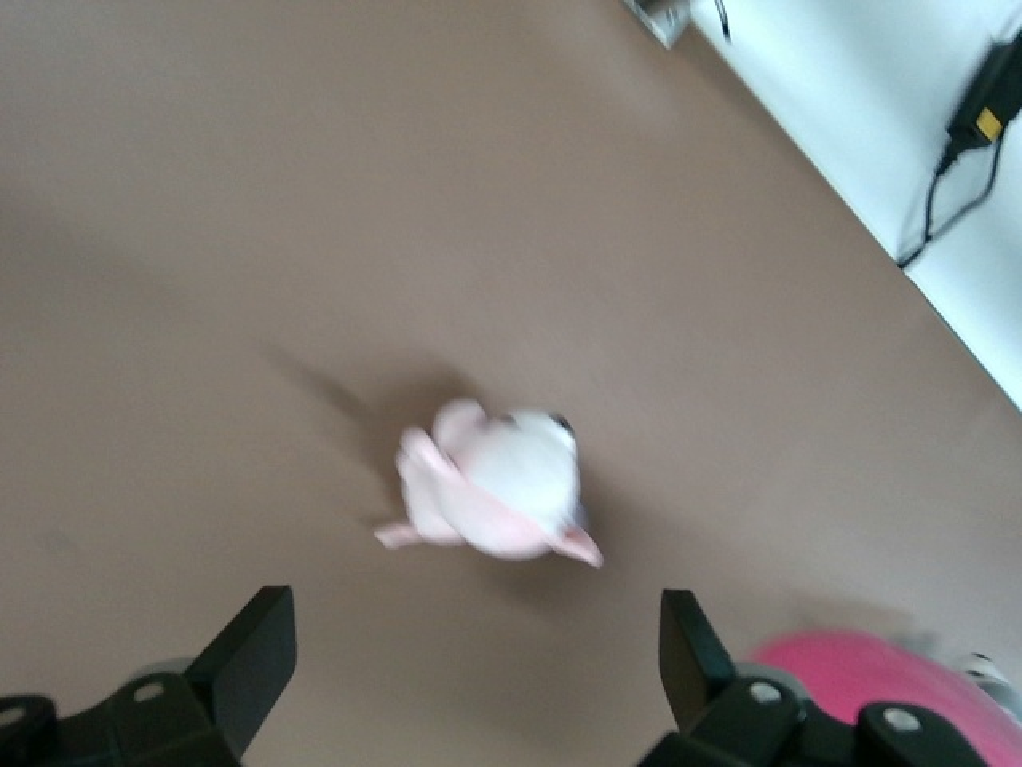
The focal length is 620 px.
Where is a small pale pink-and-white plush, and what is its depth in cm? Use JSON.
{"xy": [491, 483], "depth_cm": 41.8}
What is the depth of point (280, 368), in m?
0.509
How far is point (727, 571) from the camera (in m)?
0.711
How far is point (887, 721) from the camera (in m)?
0.096
